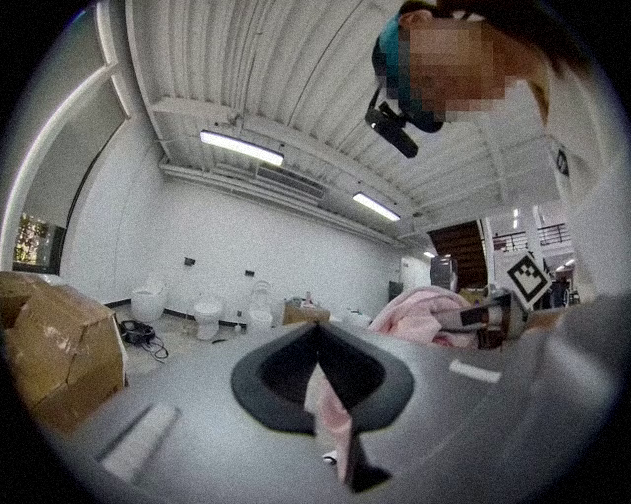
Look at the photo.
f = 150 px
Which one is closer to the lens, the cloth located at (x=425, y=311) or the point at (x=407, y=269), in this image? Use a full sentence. Of the cloth located at (x=425, y=311) and the point at (x=407, y=269), the one in front from the camera's view is the cloth located at (x=425, y=311).
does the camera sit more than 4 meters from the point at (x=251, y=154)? no
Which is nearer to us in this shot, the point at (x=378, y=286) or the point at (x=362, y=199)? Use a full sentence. Checking the point at (x=378, y=286) against the point at (x=362, y=199), the one with less depth is the point at (x=362, y=199).
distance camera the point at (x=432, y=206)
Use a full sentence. In camera coordinates, the point at (x=432, y=206) has a depth of 2.58 meters.
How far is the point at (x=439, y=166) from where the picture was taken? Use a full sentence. The photo places the point at (x=439, y=166) at a depth of 1.64 meters.
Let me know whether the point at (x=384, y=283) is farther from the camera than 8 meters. no
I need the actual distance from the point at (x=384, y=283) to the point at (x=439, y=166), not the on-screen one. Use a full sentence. Going straight from the point at (x=384, y=283) to the point at (x=439, y=166) covers 3.36 meters.
